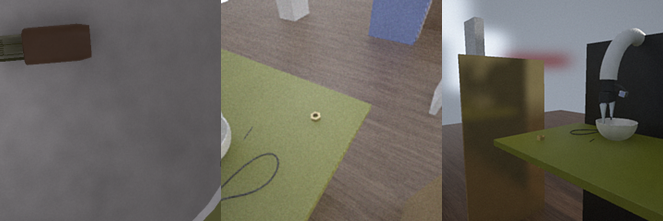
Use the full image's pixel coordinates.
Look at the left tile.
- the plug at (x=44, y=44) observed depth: 7.2 in
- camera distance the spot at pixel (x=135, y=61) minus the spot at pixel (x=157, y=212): 1.1 in
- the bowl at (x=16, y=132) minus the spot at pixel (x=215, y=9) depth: 2.3 in
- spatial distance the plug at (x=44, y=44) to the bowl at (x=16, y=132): 2.1 in
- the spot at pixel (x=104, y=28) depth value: 7.6 in
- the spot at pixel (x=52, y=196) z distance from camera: 7.6 in
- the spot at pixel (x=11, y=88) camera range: 8.0 in
